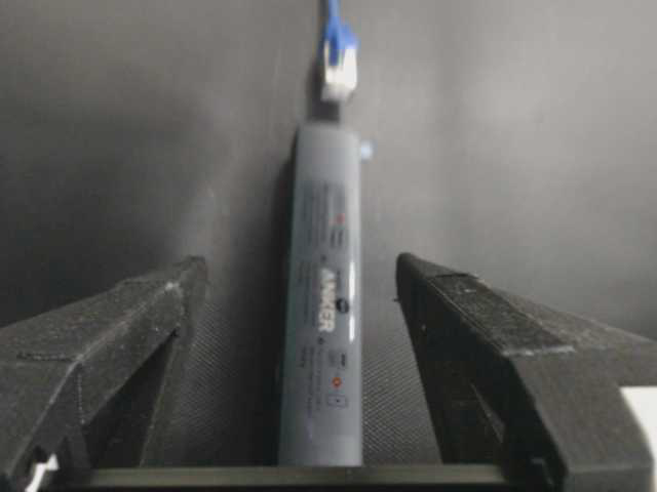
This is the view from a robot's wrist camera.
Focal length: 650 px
Query: Is the point at 127,17 in excess of 3.7 inches from the lens? Reply YES or NO.
Result: YES
Query: Looking at this photo, what's the depth of the point at 458,186? Tell me briefly.
Result: 9.1 inches or so.
Query: Depth estimate for the point at 376,176, please. Answer in a sentence.
Result: That's 8.9 inches.
Query: Is the point at 547,179 at less than 4 inches from the camera? Reply YES or NO.
Result: NO
Query: Estimate how far from the lens the point at 403,107 is. Answer in a sentence.
Result: It's about 9.5 inches away.
